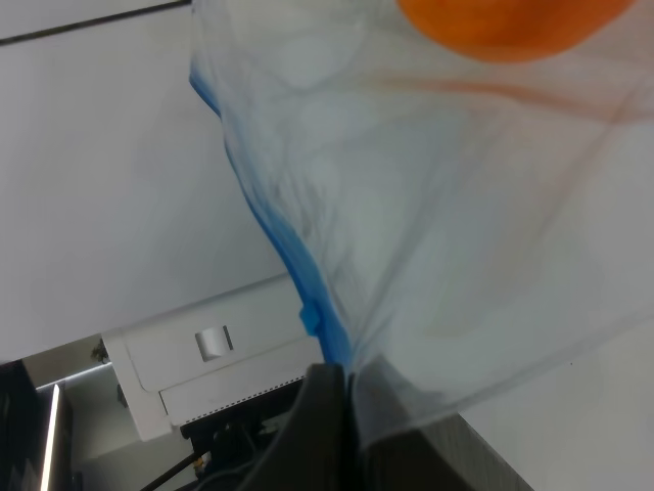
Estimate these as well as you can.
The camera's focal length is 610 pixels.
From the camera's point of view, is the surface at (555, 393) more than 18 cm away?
yes
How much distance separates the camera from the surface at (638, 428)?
26.3 cm
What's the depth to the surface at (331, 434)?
8.9 cm
